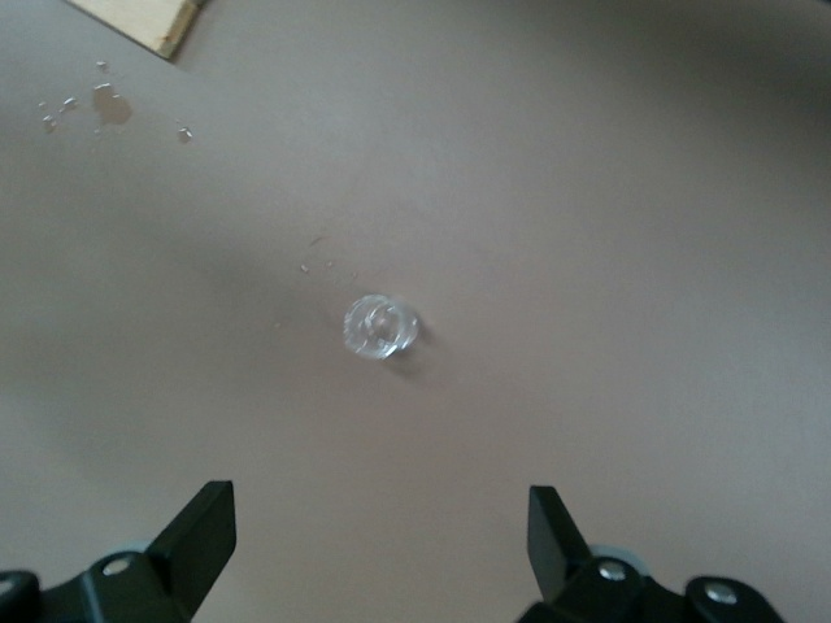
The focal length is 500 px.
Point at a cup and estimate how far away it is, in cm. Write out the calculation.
Location: (378, 326)
Edges: (343, 327), (420, 327)
Apparent span = 420 - 343 = 77 px
Physical span ≈ 7.1 cm
Depth = focal length × physical span / apparent span = 500 × 7.1 / 77 = 46.1 cm
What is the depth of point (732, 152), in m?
0.382
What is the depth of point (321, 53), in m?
0.466
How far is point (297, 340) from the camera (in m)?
0.469
